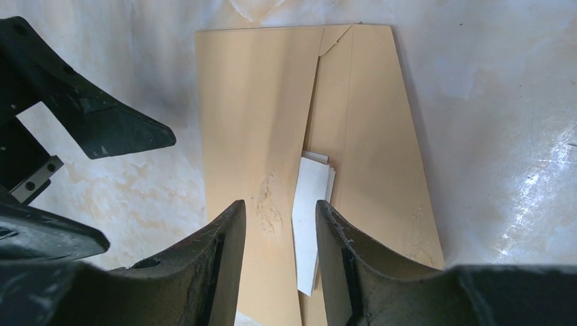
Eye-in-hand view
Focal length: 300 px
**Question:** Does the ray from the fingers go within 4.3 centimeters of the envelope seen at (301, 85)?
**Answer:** yes

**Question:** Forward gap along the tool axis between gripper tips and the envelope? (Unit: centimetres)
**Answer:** 6

